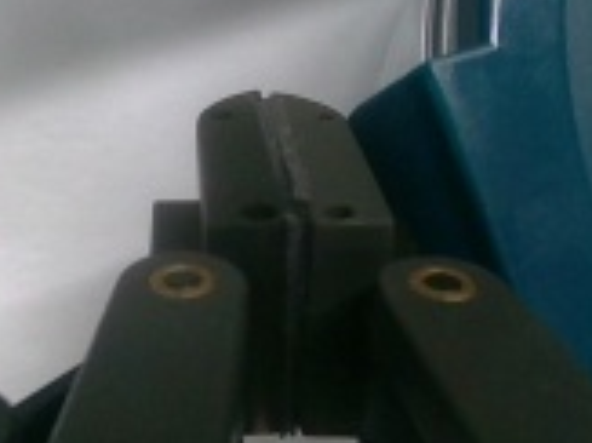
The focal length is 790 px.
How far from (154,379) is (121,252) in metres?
0.074

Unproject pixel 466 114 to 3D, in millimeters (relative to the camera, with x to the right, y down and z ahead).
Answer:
(20, -13, 94)

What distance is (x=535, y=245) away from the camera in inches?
3.69

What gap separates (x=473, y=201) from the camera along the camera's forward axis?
9.3 centimetres

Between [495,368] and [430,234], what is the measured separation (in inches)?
1.29

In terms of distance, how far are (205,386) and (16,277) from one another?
0.076 meters

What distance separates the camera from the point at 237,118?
109 mm

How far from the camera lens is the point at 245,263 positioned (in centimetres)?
8.4

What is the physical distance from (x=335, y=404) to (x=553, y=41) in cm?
5.1

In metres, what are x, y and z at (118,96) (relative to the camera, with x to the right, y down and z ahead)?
(-0.033, -0.023, 0.140)

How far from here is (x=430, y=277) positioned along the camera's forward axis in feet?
0.267

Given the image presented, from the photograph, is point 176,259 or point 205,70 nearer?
point 176,259

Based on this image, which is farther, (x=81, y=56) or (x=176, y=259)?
(x=81, y=56)

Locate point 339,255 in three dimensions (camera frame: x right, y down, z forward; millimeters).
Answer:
(4, 4, 84)

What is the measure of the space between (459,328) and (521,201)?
0.088 feet

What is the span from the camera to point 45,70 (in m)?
0.137

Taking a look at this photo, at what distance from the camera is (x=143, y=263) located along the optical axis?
0.080 meters

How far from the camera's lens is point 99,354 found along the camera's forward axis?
0.220 ft

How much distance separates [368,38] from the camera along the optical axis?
16.0 cm

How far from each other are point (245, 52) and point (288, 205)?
2.78 inches
